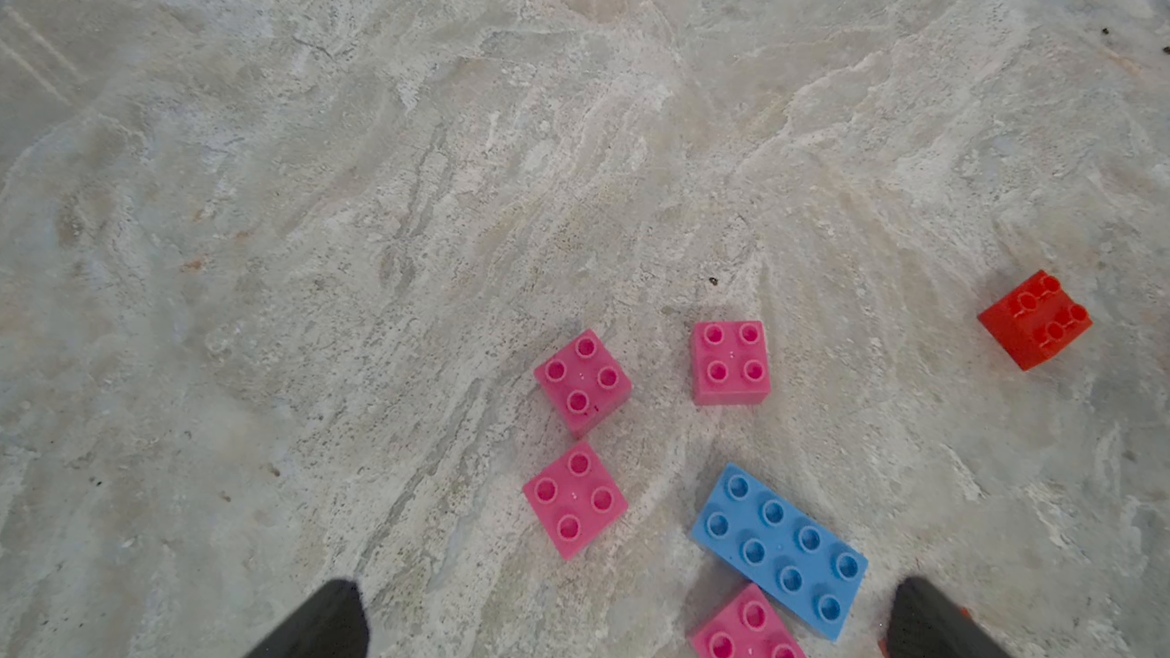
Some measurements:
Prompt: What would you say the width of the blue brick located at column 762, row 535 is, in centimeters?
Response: 3.2

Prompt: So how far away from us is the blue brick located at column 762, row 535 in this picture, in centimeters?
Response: 23.7

